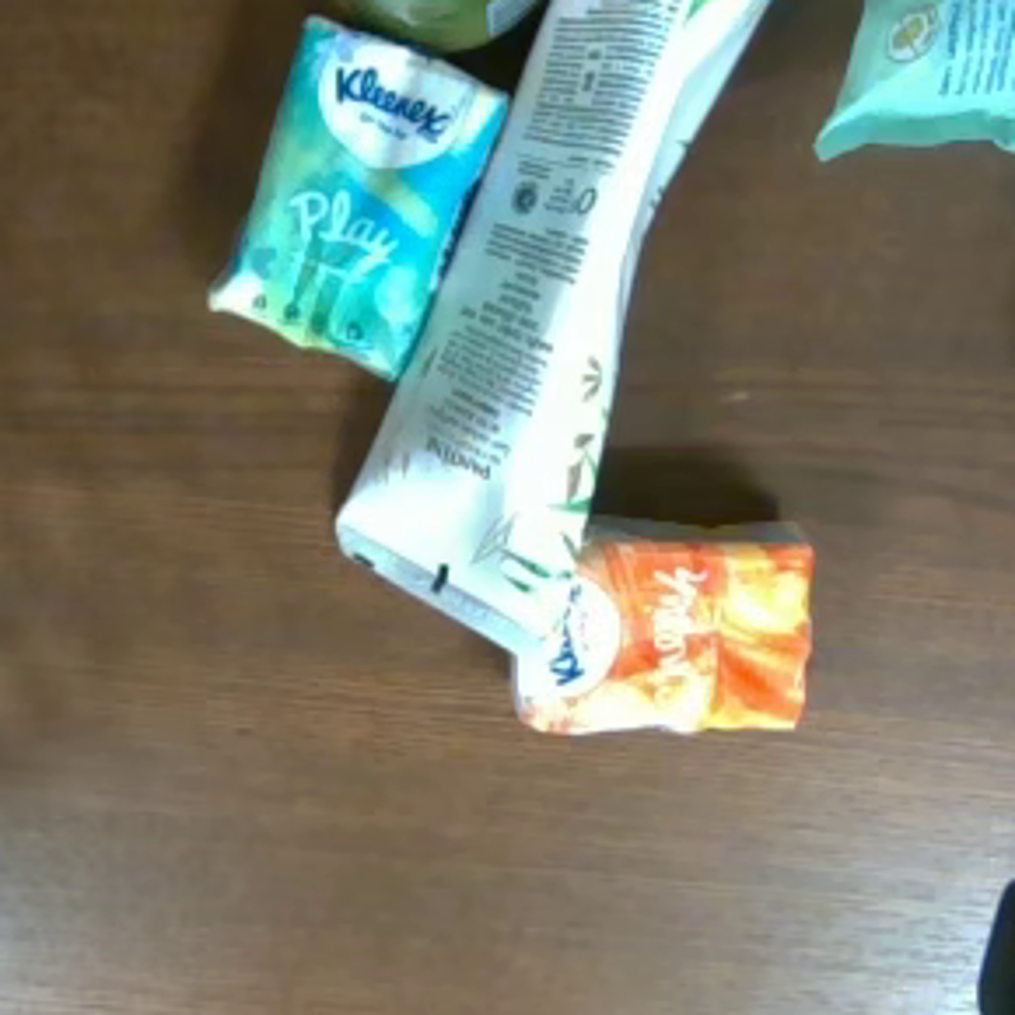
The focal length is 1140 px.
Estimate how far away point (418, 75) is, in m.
0.268
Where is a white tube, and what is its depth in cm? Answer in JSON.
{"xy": [474, 491], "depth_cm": 27.8}
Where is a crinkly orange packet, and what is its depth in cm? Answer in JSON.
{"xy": [677, 656], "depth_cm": 29.4}
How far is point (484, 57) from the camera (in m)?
0.288
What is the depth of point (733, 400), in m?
0.306
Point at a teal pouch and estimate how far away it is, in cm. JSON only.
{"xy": [1009, 54], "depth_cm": 24.4}
